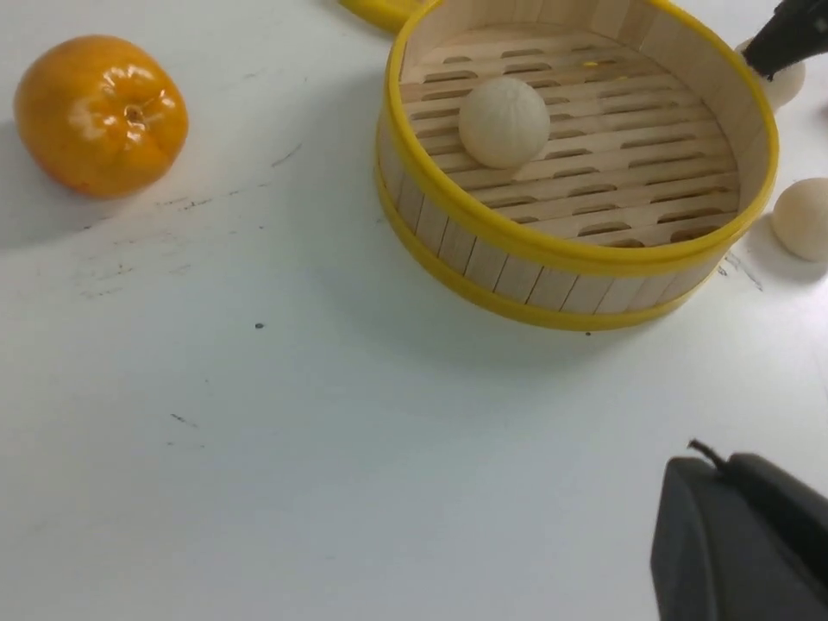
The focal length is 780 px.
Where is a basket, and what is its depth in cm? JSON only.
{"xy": [546, 251], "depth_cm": 36.3}
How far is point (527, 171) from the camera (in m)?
0.424
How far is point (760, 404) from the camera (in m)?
0.416
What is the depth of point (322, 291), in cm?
41.4
